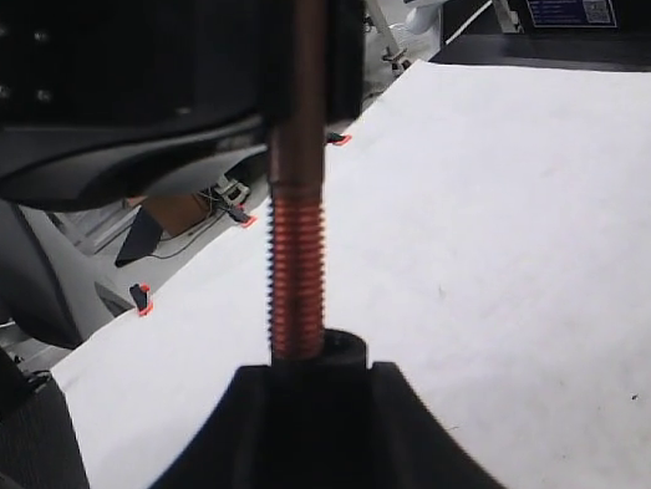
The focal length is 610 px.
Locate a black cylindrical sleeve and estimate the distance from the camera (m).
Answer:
[315, 478], 0.107 m

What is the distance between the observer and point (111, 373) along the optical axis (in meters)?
0.62

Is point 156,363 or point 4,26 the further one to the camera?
point 156,363

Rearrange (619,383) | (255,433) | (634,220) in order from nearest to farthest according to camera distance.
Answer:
(255,433), (619,383), (634,220)

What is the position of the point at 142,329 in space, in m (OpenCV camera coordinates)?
(-0.196, 0.090, 0.653)

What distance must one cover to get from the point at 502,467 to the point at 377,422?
0.908ft

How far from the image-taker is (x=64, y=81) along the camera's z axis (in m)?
0.11

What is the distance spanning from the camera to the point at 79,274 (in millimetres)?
914

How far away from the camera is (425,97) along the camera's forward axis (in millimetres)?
718

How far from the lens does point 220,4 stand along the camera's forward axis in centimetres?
10.0

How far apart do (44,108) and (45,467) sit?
1.774 feet

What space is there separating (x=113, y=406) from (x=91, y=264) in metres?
0.43

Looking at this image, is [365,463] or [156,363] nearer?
[365,463]

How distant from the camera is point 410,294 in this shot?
0.48 meters

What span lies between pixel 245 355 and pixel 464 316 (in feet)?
0.65

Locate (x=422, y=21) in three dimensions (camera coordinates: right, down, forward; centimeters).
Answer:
(22.7, -52.2, 142.1)

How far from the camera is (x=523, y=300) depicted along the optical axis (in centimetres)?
42.3

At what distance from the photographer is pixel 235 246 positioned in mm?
684
